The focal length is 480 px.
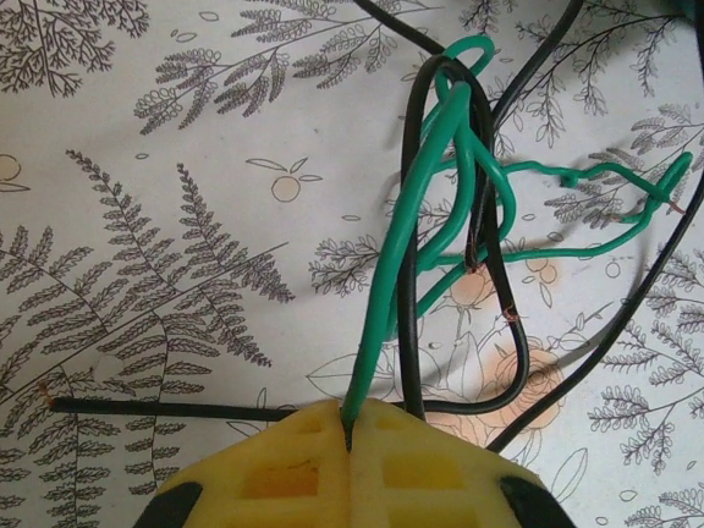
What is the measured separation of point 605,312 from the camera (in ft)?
0.547

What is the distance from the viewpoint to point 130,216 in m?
0.126

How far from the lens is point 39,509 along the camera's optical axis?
4.36 inches

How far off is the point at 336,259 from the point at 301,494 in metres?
0.078

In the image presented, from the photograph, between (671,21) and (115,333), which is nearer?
(115,333)

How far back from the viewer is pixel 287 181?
14.0cm

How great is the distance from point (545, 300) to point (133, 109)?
0.462ft

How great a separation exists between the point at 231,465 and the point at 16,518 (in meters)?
0.078

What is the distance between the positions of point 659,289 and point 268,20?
0.166 m

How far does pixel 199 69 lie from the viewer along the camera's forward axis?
0.137 m

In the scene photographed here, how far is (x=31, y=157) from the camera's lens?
121 mm

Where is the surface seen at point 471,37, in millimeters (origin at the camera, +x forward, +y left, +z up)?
(160, -41, 77)

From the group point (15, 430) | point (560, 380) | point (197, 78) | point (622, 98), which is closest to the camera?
point (15, 430)

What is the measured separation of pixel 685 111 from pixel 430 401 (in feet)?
0.526

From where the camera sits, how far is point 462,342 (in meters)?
0.149

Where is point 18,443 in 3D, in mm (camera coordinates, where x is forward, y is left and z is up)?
(111, 79, -43)

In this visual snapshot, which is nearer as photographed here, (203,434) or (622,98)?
(203,434)

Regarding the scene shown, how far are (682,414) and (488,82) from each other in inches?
5.34

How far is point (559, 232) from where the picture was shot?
166 millimetres

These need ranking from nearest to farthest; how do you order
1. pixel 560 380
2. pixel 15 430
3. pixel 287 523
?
pixel 287 523
pixel 15 430
pixel 560 380

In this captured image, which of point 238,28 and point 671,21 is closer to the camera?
point 238,28

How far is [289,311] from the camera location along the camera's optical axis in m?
0.135

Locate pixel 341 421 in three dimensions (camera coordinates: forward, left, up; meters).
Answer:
(0.083, 0.002, -0.027)
